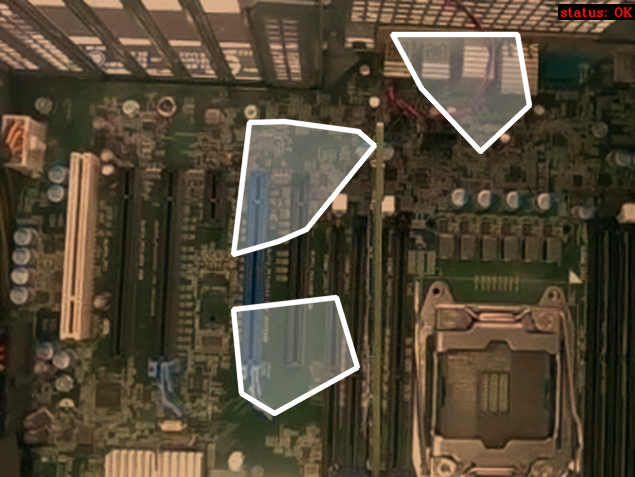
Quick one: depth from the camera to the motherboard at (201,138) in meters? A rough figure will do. Maybe 0.34 metres.
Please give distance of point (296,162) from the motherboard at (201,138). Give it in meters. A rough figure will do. Estimated: 0.05 metres.
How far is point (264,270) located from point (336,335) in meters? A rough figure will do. 0.05 metres or so.
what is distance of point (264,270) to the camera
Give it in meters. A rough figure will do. Estimated at 0.33 metres.
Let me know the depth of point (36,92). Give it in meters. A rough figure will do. About 0.34 metres.
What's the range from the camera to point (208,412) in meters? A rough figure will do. It's 0.33 metres away.
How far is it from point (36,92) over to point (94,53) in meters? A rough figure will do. I get 0.05 metres.
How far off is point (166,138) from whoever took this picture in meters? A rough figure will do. 0.33 metres.
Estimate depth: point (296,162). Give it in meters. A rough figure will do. That's 0.33 metres.
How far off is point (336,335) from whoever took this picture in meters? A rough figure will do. Point (336,335) sits about 0.33 metres away.
